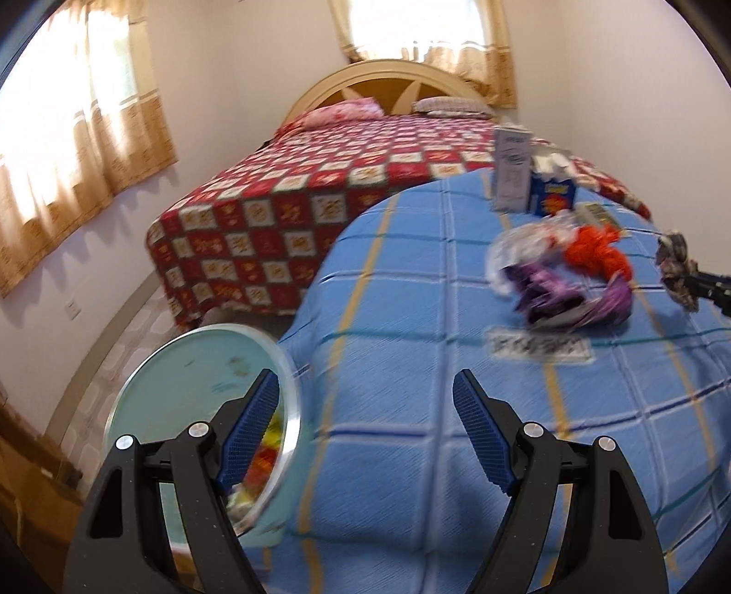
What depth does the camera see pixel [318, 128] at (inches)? around 71.3 inches
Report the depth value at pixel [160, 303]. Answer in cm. around 140.8 centimetres
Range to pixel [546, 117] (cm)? around 184.7 centimetres
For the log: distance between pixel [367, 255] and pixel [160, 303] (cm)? around 167.9 centimetres
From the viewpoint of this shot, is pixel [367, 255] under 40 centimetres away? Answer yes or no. yes
